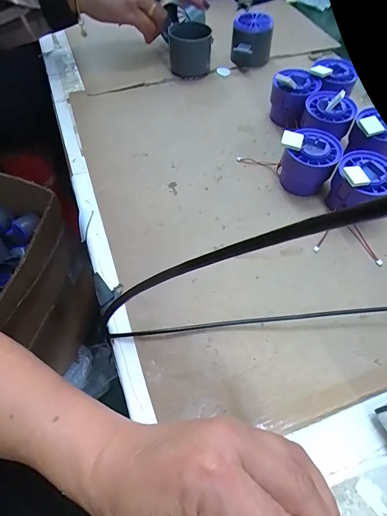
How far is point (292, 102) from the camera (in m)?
0.387
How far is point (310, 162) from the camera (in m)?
0.333
